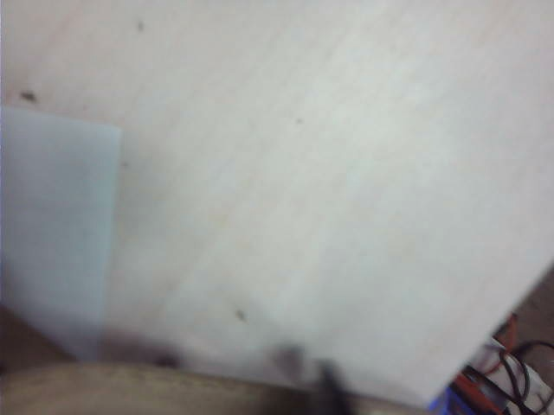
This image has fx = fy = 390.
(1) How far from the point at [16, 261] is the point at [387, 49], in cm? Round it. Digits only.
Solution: 10
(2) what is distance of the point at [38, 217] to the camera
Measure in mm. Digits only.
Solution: 88
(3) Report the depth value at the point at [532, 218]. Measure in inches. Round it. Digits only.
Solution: 4
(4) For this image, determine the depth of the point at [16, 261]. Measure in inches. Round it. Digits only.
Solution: 3
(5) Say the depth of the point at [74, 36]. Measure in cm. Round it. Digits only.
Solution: 8
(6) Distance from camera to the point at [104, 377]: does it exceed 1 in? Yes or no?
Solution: Yes.
